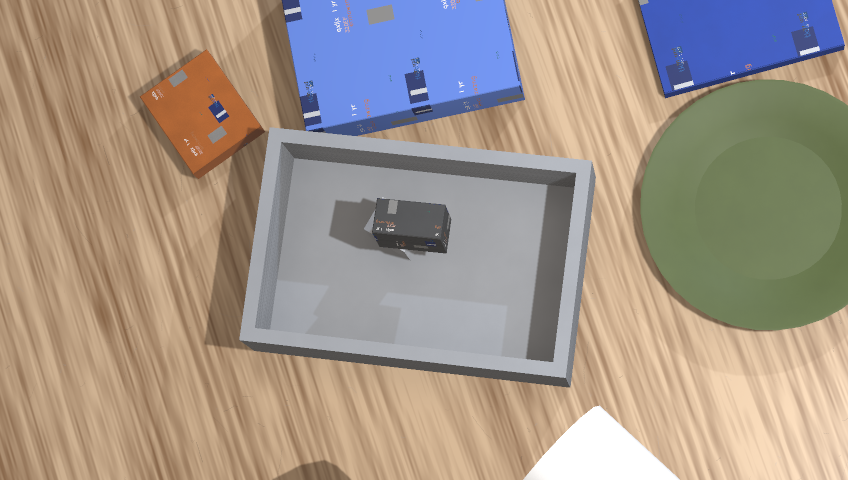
Going straight from point (154, 390) to the box near (202, 114) covers 0.27 m.
Going straight from point (167, 464) to the plate near (753, 204) covers 0.60 m.
Going straight from point (321, 326) to point (166, 125) covers 0.24 m.
Going straight from point (838, 296) to point (395, 292) covers 0.41 m.
